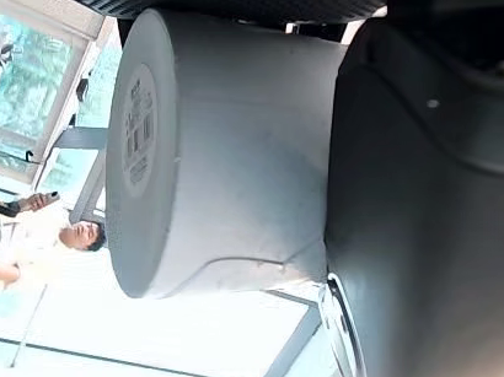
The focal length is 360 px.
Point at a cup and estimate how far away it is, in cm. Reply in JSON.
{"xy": [220, 163], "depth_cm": 6.4}
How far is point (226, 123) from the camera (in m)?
0.065
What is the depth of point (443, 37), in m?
0.047
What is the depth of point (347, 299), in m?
0.066
